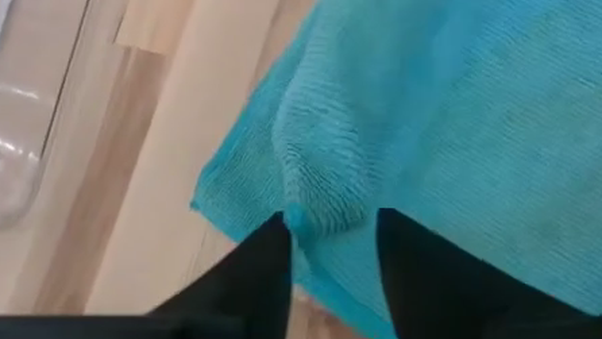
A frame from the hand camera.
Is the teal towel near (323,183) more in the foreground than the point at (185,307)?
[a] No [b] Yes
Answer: a
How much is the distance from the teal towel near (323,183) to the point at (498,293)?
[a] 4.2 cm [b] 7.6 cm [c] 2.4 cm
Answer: b
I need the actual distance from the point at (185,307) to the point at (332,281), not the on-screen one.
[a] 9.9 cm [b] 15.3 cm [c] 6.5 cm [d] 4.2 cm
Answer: a
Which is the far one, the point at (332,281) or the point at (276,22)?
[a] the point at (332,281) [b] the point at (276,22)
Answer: b
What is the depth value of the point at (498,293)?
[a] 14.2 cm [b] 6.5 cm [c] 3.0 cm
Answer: b
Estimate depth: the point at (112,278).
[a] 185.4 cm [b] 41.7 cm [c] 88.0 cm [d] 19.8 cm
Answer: d
